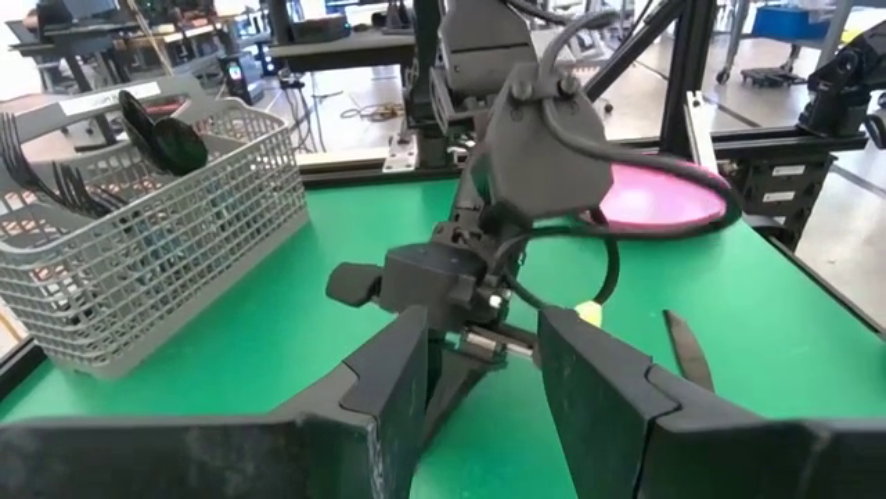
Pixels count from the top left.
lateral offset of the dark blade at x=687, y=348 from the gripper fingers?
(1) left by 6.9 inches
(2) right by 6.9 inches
2
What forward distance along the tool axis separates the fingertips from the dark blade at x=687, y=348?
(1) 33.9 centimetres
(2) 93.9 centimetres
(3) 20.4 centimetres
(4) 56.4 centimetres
3
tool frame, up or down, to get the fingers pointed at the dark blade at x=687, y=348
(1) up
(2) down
2
